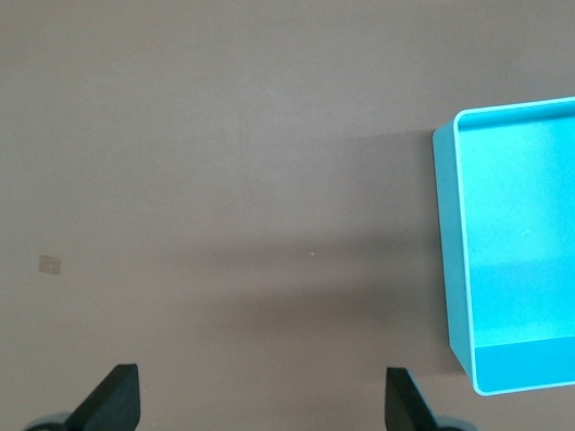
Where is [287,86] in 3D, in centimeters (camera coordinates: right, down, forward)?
(0.0, -16.4, 53.8)

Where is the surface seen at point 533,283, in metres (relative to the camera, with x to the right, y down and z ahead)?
(0.328, 0.092, 0.551)

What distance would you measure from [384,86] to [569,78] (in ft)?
0.770

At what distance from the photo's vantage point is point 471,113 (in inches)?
17.07

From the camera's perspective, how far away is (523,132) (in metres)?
0.533

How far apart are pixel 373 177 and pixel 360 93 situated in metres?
0.108

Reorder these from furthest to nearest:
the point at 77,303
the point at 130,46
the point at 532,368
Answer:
the point at 77,303 → the point at 130,46 → the point at 532,368

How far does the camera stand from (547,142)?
1.748 ft

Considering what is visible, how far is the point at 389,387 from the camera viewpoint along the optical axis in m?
0.137

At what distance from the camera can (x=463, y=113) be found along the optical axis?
431 mm

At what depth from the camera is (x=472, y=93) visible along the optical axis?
1.748 feet

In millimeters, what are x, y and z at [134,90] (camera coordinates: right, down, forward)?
(-196, -160, 544)

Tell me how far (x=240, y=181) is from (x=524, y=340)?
439 mm

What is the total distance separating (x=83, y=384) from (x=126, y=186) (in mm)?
289

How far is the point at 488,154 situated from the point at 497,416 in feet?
1.191

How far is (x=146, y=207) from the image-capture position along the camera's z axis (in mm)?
558

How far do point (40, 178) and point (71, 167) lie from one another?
44 millimetres

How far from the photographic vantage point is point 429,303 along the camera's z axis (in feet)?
1.837

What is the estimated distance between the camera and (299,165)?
547 mm

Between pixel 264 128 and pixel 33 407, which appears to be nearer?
pixel 264 128

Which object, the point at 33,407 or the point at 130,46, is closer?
the point at 130,46

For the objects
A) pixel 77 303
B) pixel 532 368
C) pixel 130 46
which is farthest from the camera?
pixel 77 303

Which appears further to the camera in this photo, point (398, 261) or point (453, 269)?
point (398, 261)
